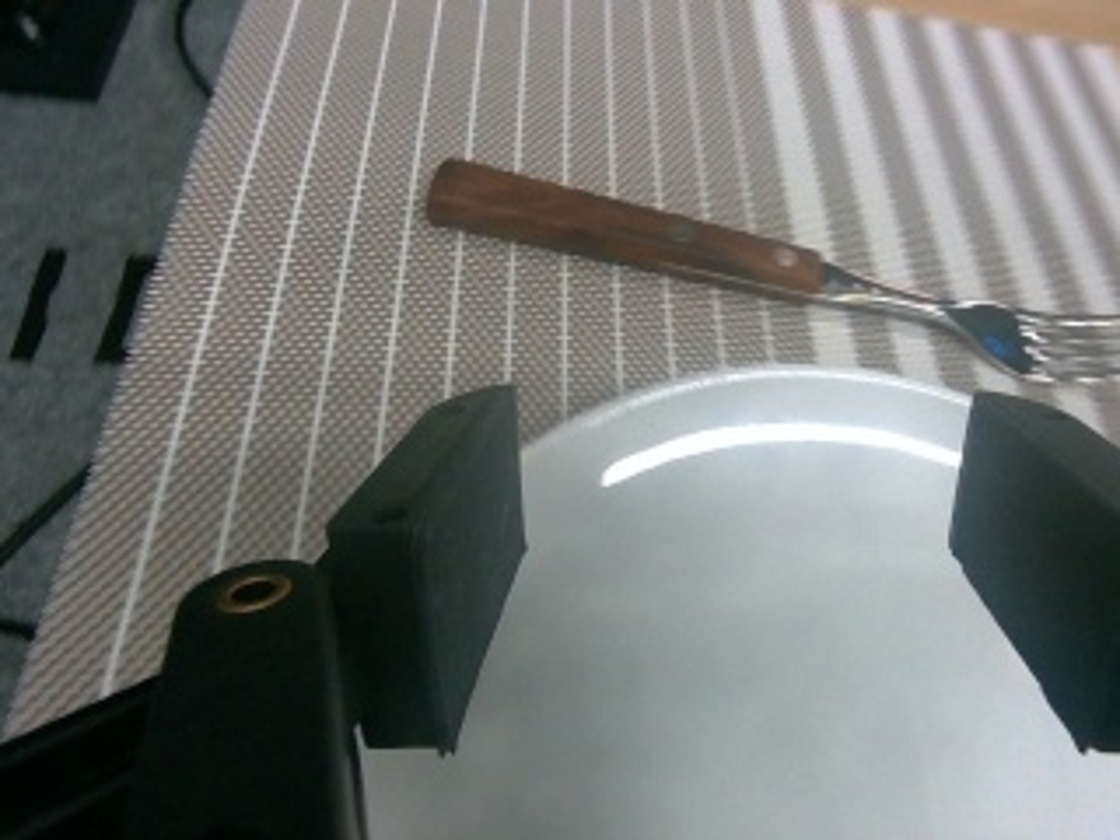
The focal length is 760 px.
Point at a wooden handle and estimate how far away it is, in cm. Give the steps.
Position in the image: (505, 204)
Edges: (430, 187), (820, 284)
Apparent span = √((820 − 430)² + (284 − 187)²) = 402 px
Actual span ≈ 9.8 cm
Distance = focal length × actual span ÷ apparent span = 760 × 9.8 ÷ 402 = 18.5 cm
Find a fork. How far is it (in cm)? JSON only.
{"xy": [1051, 348], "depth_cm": 20.9}
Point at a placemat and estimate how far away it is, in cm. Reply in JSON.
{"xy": [932, 148], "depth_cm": 24.2}
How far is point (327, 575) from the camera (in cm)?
6.9
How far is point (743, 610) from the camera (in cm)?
15.3
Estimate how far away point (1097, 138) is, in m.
0.265
